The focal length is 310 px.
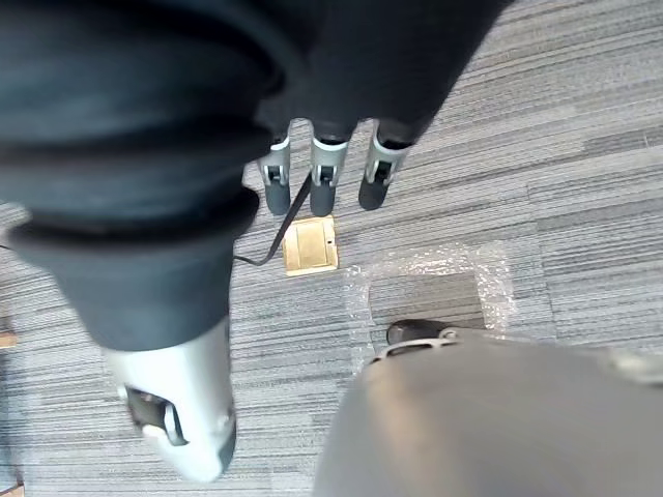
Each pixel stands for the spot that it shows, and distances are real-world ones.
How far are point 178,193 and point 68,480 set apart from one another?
107.2 cm

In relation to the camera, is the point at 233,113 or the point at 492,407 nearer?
the point at 233,113

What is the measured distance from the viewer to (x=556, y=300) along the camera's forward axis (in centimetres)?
53.3

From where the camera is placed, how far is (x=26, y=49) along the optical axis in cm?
3.3

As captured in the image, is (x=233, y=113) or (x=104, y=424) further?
(x=104, y=424)

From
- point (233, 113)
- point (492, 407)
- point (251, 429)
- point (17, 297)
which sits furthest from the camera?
point (17, 297)

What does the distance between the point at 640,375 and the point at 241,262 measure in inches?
23.77

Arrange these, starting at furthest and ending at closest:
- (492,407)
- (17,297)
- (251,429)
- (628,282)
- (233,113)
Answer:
(17,297) → (251,429) → (628,282) → (492,407) → (233,113)

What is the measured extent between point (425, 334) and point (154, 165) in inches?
22.31

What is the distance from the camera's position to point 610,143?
525 millimetres

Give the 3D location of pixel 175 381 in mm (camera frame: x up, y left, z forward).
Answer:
(-26, 32, 68)

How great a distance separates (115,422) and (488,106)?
1032 mm

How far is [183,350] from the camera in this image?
0.07 meters

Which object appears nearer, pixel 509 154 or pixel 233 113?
pixel 233 113

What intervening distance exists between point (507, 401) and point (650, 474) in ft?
0.18

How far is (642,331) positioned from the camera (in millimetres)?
504

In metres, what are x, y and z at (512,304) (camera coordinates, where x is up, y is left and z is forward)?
(-0.077, -0.332, 0.546)

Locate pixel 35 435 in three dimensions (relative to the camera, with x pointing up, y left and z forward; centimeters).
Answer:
(-44.1, 72.4, 77.1)

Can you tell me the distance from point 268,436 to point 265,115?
2.326 ft

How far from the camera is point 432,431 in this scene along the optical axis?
0.13 meters

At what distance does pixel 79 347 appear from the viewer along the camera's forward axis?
747mm

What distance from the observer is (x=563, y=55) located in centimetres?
54.6

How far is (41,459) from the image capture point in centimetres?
76.6
